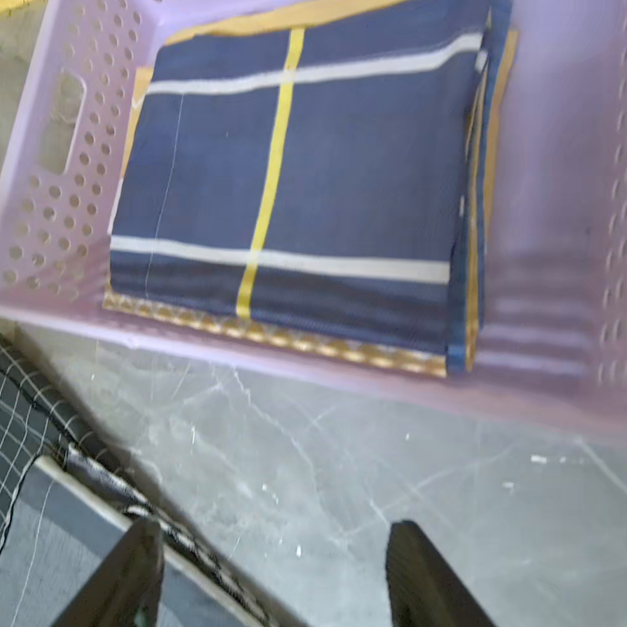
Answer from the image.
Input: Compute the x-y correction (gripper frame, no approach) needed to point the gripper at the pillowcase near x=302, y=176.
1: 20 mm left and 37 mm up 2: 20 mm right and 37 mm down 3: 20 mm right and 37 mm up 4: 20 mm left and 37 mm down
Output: 3
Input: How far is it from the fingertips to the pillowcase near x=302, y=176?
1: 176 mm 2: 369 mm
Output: 1
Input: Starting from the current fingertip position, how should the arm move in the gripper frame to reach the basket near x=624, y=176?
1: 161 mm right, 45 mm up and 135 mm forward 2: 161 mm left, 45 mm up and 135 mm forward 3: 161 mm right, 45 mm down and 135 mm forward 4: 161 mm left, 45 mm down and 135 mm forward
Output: 1
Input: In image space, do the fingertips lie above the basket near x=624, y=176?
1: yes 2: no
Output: 2
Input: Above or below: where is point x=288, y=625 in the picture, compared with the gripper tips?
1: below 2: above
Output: 1
